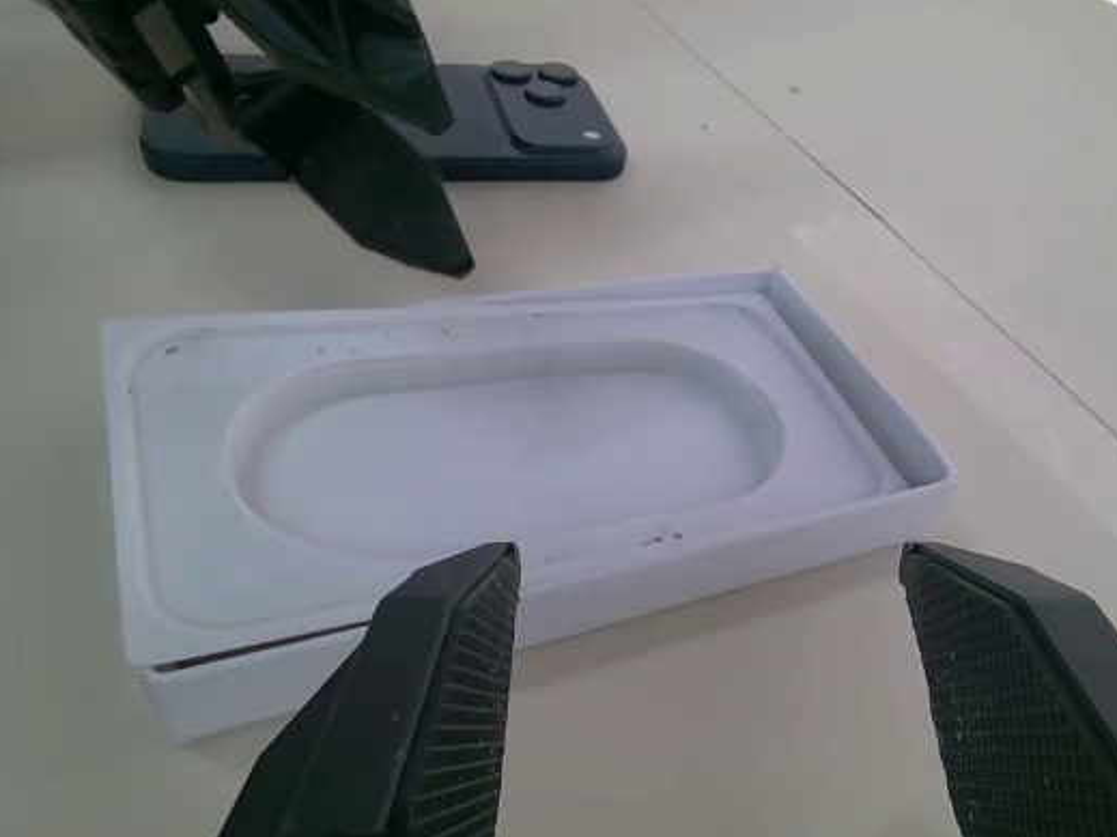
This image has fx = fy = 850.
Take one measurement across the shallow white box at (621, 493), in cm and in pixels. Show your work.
Physical span ≈ 18.1 cm
Edge pixels: (117, 532), (950, 468)
Span in the image = sqrt((950 - 117)^2 + (532 - 468)^2) = 835 px
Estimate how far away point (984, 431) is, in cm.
25.9
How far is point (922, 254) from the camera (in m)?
0.326
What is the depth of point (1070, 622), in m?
0.073
